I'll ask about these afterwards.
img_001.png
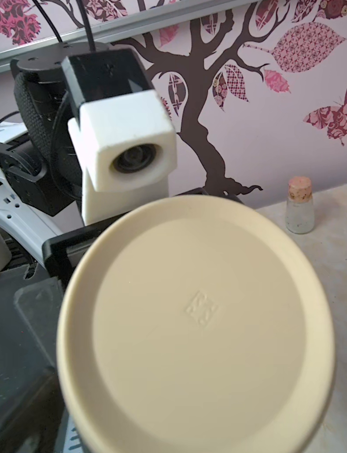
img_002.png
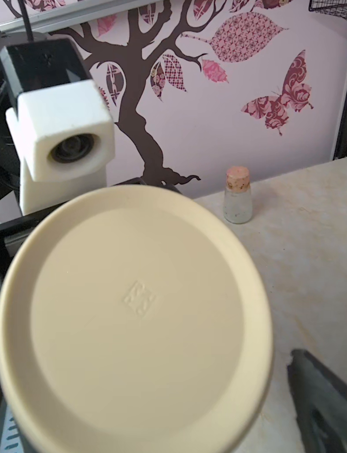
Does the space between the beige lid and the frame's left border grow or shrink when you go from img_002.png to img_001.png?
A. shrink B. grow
B. grow
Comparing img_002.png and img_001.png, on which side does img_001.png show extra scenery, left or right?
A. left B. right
A. left
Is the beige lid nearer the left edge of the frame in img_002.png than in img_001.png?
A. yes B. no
A. yes
